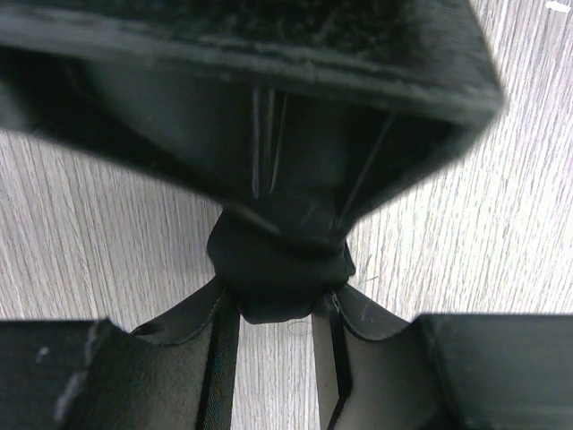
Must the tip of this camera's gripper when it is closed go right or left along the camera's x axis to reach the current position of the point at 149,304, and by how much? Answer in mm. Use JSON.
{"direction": "left", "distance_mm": 62}

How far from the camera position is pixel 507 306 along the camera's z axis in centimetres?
16.4

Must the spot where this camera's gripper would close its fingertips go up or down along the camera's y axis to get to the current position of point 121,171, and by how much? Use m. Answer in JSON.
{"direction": "up", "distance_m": 0.037}

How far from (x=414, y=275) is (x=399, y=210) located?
0.033 metres

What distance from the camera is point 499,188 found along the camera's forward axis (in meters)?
0.144

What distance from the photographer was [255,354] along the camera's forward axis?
0.570 feet

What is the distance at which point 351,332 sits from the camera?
2.72 inches

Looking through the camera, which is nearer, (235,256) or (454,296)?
(235,256)

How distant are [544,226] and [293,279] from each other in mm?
116

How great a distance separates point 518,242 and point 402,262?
0.051m

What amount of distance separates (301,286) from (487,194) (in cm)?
9.0

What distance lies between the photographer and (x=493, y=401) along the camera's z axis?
0.100 ft

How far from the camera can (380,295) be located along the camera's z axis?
0.533 feet

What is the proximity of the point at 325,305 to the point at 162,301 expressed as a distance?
9.8 cm

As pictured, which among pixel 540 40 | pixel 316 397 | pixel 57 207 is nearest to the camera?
pixel 316 397

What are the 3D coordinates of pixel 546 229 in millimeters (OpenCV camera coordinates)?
(112, 6, 150)

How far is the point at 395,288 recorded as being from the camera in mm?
161

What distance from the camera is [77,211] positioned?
149 mm

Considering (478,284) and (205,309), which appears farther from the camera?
(478,284)

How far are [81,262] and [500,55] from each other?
0.191m

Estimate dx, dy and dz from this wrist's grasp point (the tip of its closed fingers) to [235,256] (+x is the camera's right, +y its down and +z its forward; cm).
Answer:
(-1.3, -0.6, -3.7)

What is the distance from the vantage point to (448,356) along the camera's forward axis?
33mm

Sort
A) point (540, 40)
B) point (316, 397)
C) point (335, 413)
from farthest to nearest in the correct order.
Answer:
point (540, 40), point (316, 397), point (335, 413)

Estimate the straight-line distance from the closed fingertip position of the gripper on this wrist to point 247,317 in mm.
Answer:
33

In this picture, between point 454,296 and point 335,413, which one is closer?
point 335,413

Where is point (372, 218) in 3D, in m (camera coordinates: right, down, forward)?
(0.036, 0.000, 0.150)

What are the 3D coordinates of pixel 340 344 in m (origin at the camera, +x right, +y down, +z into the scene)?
(0.010, 0.023, 0.064)
